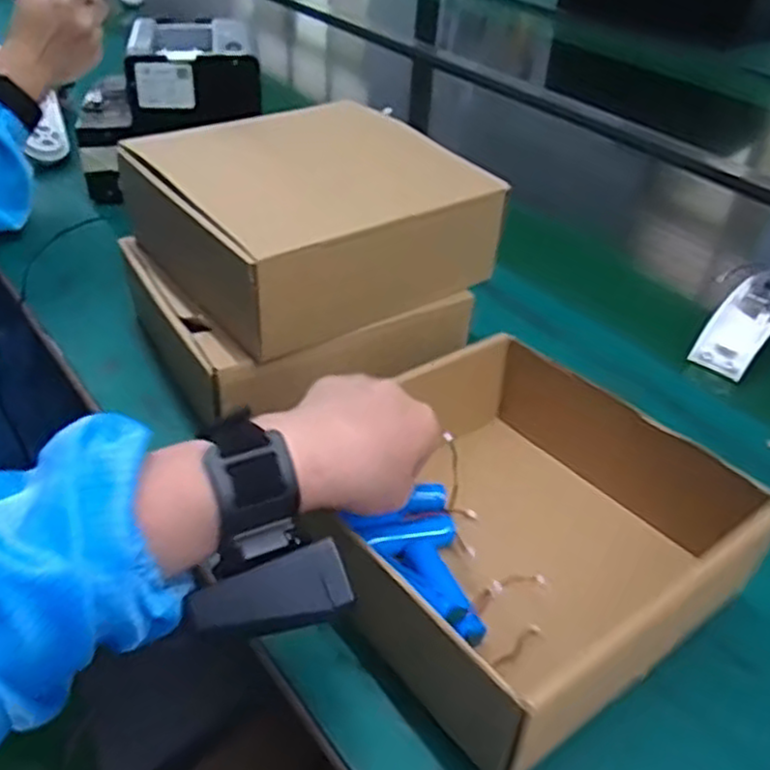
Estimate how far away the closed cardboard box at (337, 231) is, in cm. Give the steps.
Endpoints: (143, 251), (509, 186)
Physical size ≈ 26.2 cm
Size in pixels = √((509 − 143)² + (251 − 186)²) = 372 px
Focal length ≈ 740 px
Depth = focal length × physical size / size in pixels = 740 × 26.2 / 372 = 52.1 cm
